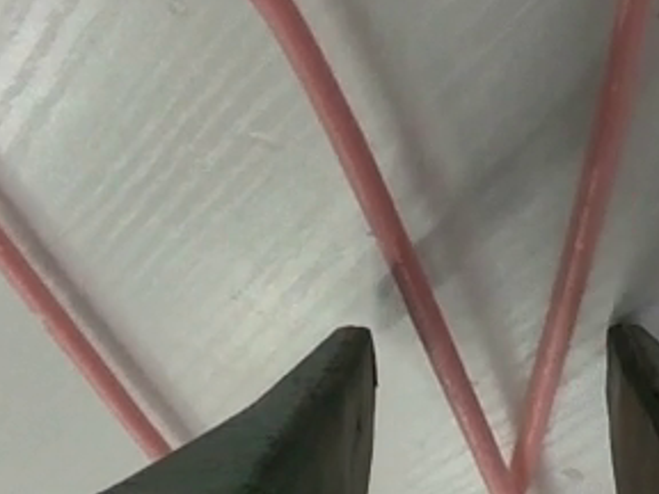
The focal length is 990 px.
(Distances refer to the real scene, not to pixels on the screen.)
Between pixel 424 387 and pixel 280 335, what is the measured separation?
0.083ft

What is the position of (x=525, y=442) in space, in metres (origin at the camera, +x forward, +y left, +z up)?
(0.167, -0.034, -0.034)

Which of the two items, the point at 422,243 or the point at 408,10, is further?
the point at 422,243

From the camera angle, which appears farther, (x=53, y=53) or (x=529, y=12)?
(x=53, y=53)

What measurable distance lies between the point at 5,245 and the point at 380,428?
0.226ft

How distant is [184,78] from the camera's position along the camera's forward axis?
0.14 meters

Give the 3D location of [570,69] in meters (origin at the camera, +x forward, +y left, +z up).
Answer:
(0.116, -0.029, 0.021)

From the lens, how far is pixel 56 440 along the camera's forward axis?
210 mm

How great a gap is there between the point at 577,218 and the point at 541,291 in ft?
0.05

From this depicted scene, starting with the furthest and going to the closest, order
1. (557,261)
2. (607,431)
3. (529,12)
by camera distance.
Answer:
1. (607,431)
2. (557,261)
3. (529,12)

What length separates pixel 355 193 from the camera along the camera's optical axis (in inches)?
5.42

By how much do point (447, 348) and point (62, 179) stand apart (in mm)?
63

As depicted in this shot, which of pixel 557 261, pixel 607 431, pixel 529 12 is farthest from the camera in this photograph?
pixel 607 431

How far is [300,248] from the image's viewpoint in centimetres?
15.1

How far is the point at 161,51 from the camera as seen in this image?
0.13 metres

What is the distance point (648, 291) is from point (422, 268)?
0.03m

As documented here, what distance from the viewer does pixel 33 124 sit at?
151 millimetres

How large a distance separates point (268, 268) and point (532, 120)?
0.05m

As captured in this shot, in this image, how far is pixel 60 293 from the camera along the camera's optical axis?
0.18 metres

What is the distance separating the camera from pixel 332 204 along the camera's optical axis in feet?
0.47

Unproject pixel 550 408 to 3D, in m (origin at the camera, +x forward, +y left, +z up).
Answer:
(0.159, -0.036, -0.026)

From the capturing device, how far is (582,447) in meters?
0.16
